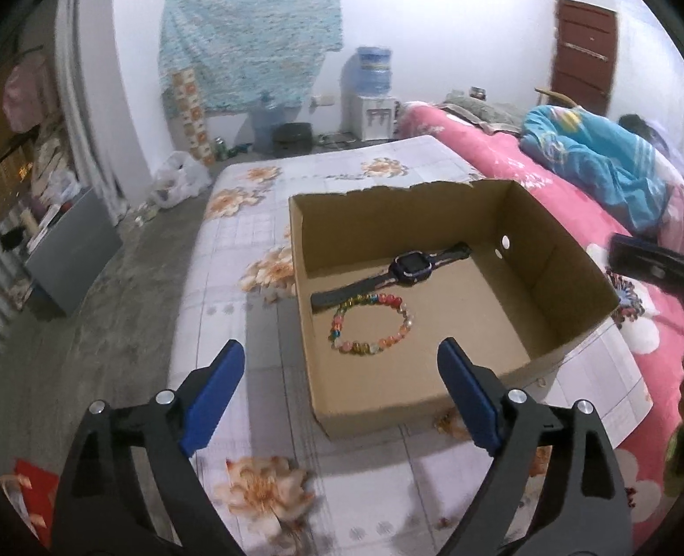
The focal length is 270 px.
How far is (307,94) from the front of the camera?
1674 millimetres

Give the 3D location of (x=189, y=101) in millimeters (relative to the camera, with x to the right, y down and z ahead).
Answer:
(-1044, -1194, 1319)

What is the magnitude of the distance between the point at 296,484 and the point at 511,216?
1.343 ft

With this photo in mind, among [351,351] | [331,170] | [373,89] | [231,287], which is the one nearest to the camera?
[351,351]

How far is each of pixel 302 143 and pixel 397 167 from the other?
1.31 metres

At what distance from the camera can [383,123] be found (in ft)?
5.88

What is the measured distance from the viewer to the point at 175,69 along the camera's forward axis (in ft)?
3.97

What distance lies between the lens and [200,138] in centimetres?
156.0

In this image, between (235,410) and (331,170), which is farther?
(331,170)

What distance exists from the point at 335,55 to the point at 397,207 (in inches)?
77.17

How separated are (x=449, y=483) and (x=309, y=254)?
0.966ft

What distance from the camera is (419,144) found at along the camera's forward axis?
2.018 ft

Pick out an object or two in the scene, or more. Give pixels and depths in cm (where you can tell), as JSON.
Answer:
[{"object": "black wristwatch", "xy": [406, 266], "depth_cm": 32.9}, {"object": "multicoloured bead bracelet", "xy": [371, 323]}, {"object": "open brown cardboard box", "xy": [559, 273], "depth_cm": 24.2}]

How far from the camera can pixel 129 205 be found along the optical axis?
1370 millimetres

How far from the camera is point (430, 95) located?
5.818 ft

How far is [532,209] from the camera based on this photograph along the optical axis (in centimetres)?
27.2

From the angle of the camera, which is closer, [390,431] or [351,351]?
[390,431]

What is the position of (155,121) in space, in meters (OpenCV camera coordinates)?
(-1.277, -1.060, 1.277)
